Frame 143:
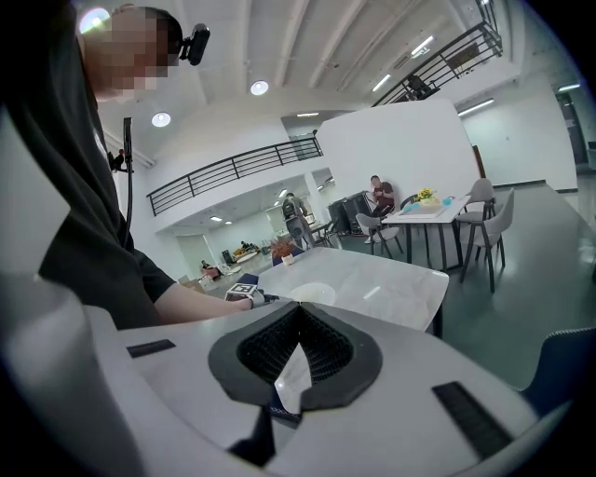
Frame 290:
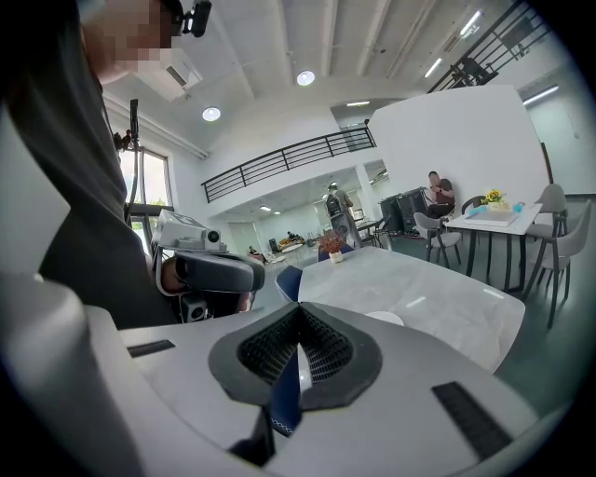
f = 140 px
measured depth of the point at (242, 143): 4.04 m
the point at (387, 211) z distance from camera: 3.35 m
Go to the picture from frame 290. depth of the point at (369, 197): 4.01 m
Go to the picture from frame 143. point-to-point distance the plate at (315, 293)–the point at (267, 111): 5.84 m
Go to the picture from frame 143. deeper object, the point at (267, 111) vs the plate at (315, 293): the point at (267, 111)
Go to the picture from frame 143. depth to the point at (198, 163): 3.50 m
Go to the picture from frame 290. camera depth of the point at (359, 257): 0.98 m
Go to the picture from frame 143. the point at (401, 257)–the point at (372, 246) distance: 0.63 m
